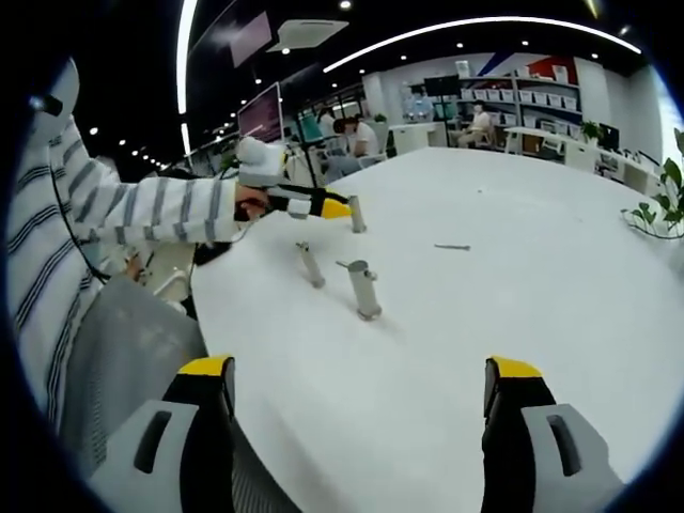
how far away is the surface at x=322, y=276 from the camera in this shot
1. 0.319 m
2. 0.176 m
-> 1. 0.319 m
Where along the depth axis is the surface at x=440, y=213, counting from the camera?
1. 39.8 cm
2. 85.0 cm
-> 1. 39.8 cm
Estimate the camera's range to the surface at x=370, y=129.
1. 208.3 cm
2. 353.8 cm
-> 1. 208.3 cm
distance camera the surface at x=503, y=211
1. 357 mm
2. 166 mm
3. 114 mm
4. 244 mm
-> 1. 357 mm
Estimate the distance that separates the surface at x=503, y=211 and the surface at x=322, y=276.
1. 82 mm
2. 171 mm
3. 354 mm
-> 3. 354 mm
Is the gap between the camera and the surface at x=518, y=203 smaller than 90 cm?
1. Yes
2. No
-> 1. Yes
